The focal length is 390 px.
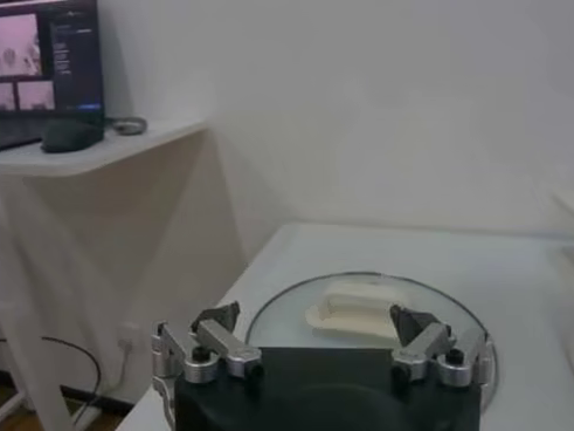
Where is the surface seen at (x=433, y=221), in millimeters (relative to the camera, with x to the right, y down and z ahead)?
(269, 12, 698)

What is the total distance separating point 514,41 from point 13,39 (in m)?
0.94

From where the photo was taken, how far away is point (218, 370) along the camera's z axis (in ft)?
0.49

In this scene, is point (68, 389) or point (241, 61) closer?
point (241, 61)

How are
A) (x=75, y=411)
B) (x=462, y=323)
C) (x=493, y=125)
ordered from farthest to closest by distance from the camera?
(x=75, y=411)
(x=493, y=125)
(x=462, y=323)

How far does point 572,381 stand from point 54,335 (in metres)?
1.31

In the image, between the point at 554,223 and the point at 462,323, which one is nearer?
the point at 462,323

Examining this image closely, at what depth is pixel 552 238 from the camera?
63.0 cm

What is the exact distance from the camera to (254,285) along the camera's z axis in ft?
1.89

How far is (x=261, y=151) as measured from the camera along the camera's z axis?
0.76 m

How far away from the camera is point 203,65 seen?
2.434ft

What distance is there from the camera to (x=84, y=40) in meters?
0.76

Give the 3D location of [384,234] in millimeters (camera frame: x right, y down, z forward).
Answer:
(177, 35, 697)

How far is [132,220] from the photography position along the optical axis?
3.051ft

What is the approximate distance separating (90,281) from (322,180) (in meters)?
0.72

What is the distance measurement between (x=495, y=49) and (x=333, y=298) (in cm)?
46.2

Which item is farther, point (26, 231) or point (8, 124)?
point (26, 231)

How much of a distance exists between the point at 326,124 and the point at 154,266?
0.55 m

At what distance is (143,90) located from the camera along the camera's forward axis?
0.80 meters

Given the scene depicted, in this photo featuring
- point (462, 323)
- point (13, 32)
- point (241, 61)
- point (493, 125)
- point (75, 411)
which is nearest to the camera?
point (462, 323)

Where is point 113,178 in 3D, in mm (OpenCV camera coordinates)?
(-398, -84, 902)

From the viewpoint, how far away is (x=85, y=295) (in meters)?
1.08

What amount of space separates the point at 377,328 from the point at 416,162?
0.36m
